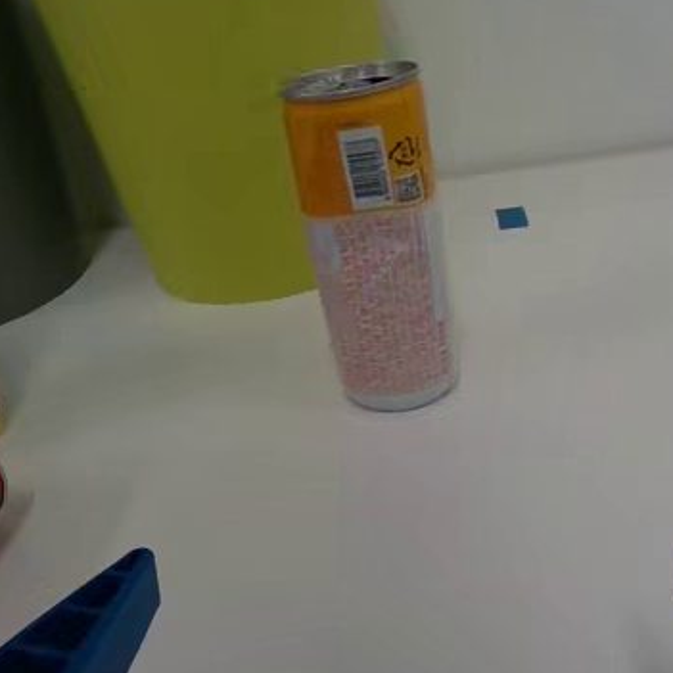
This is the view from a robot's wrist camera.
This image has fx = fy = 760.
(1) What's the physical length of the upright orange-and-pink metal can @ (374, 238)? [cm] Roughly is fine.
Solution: 14
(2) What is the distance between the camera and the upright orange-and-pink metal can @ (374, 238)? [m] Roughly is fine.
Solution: 0.28
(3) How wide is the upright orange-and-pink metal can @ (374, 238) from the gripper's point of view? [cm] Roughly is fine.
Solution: 5
